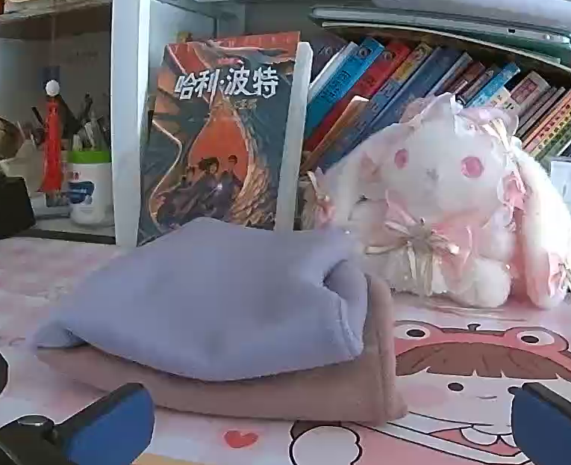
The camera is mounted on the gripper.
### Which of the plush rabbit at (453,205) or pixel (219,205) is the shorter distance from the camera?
the plush rabbit at (453,205)

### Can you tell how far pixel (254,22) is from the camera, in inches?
approx. 32.1 in

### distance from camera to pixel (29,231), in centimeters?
approx. 70.6 cm

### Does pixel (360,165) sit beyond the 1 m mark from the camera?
no

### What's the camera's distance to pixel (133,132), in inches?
approx. 23.4 in

